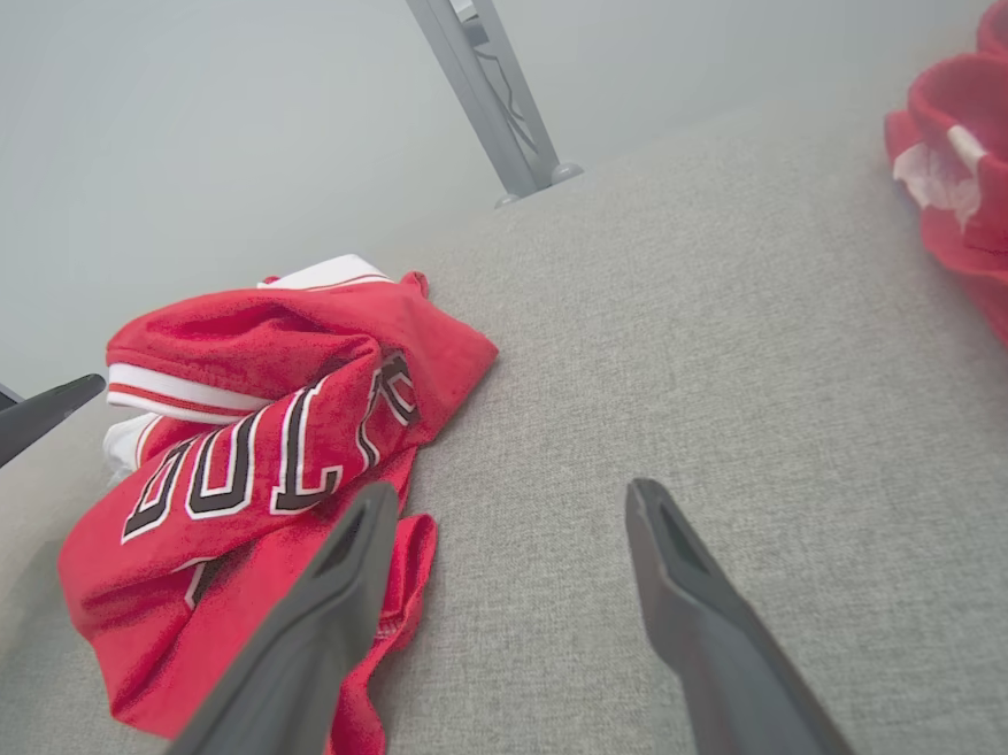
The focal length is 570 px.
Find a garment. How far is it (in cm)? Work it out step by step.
Position in the image: (307, 372)
Opposite edges: (70, 612), (392, 282)
Size in pixels = √((392 - 70)² + (612 - 282)²) = 461 px
Physical size ≈ 18.1 cm
Distance = focal length × physical size / size in pixels = 570 × 18.1 / 461 = 22.4 cm
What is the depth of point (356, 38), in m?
0.57
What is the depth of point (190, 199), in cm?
71.1
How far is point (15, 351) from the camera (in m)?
0.92
